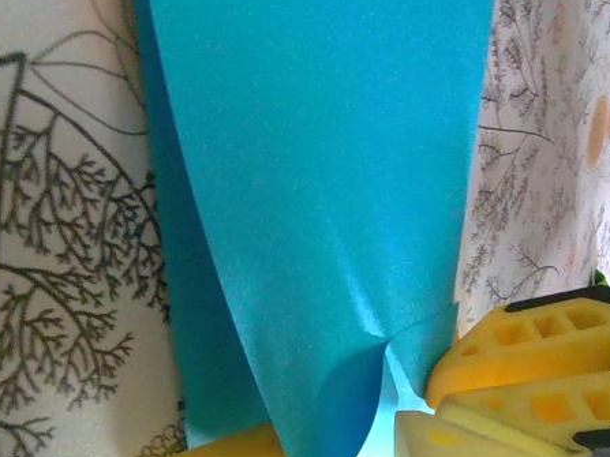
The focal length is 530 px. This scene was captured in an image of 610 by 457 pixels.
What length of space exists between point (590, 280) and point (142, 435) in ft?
1.117

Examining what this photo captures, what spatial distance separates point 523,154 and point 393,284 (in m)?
0.094

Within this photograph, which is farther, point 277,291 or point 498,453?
point 277,291

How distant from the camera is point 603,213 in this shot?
33.6 centimetres

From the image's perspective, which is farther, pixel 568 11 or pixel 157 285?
pixel 568 11

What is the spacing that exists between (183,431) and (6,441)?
2.8 centimetres

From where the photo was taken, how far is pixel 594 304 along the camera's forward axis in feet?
0.536

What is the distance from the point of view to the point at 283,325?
96mm

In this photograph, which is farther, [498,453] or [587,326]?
[587,326]

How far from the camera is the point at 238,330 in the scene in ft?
0.286

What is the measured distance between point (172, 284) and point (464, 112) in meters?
0.094

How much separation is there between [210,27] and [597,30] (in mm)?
225

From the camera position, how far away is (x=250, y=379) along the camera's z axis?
94 mm

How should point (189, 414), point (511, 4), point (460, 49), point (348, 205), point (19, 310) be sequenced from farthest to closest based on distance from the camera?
point (511, 4), point (460, 49), point (348, 205), point (189, 414), point (19, 310)

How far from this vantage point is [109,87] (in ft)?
0.216

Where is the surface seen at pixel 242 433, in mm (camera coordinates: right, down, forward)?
(-10, 32, 84)

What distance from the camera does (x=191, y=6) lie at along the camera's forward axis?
0.071 m

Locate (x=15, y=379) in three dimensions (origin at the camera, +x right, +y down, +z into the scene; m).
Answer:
(-0.034, 0.018, 0.063)

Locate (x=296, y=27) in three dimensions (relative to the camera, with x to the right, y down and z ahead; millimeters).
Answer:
(-1, -32, 86)

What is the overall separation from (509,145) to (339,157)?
0.318ft

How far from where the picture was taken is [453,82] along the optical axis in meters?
0.130

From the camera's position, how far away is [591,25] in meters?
0.226

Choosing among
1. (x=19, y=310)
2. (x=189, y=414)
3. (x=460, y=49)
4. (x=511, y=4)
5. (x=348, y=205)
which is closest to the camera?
(x=19, y=310)
